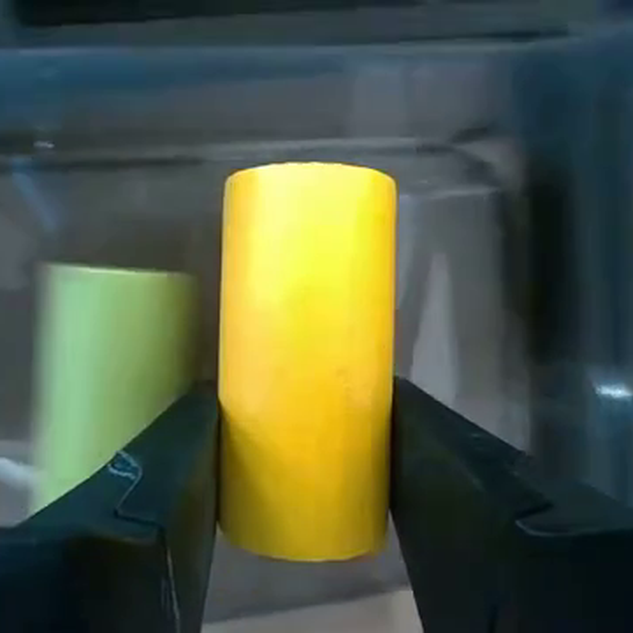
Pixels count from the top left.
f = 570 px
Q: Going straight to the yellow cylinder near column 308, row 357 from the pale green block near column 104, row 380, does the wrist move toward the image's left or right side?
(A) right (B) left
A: A
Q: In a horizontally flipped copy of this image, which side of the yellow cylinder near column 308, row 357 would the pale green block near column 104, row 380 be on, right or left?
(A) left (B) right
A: B
